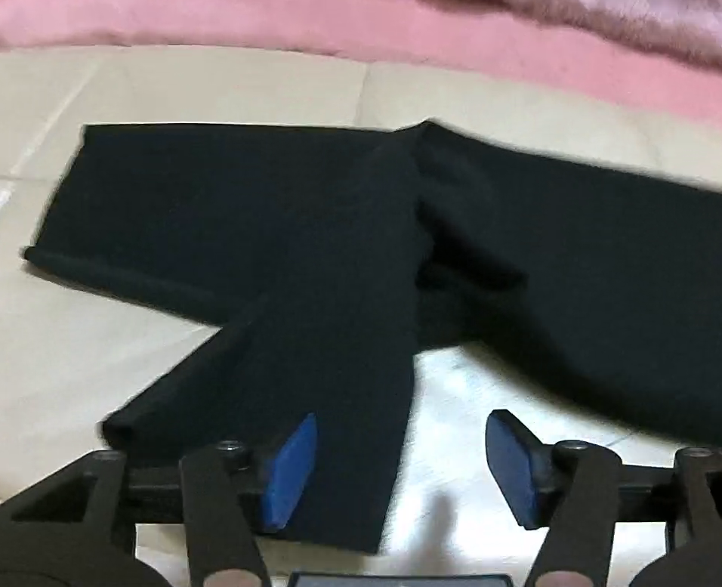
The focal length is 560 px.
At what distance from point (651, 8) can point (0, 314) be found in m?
0.499

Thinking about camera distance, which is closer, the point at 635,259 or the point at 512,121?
the point at 635,259

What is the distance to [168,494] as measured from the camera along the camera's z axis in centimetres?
9.1

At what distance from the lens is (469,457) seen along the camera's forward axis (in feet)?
0.653

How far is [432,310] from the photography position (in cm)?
22.2

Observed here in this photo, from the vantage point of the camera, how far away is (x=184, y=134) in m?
0.278

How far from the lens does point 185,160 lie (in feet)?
0.877

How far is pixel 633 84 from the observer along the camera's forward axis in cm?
38.5

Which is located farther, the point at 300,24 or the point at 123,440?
the point at 300,24

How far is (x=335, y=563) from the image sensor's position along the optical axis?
16.7cm

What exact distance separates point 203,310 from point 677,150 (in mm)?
328

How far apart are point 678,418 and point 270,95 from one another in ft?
0.966

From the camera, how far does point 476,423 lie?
8.17 inches

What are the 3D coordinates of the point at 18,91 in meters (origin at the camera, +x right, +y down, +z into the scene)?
(-0.256, -0.147, 0.340)

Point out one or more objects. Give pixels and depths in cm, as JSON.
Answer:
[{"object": "pink sheet", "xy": [322, 17], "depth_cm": 38.5}]

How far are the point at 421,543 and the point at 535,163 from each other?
19.3cm

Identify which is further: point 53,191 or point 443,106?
point 443,106

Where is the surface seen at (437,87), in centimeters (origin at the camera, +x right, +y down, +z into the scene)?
(5.0, -13.9, 35.8)
